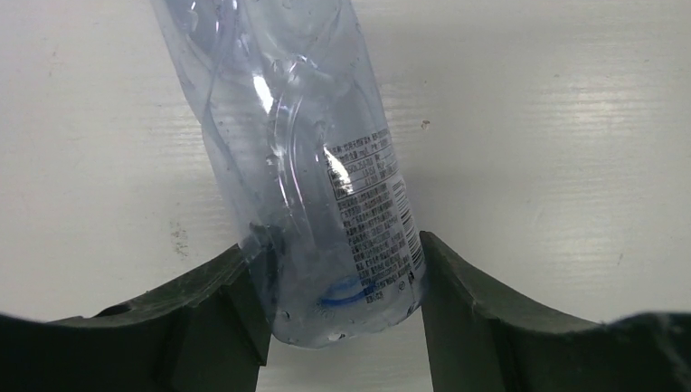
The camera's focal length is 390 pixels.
Work out how far the point at (301, 157) is from the camera's viewpoint. [inches]
4.0
What's the distance to the point at (356, 20) from the camera position? [inches]
5.4
What distance separates the point at (590, 152) from the camera? [inches]
6.0
please estimate depth for the point at (397, 55)
[inches]
5.7
Can you tell how far the point at (258, 353) is from the camera? [inches]
4.5
What is the distance between the camera and the point at (653, 250)? [inches]
6.4
Depth of the point at (534, 226) from the viewer? [inches]
6.2
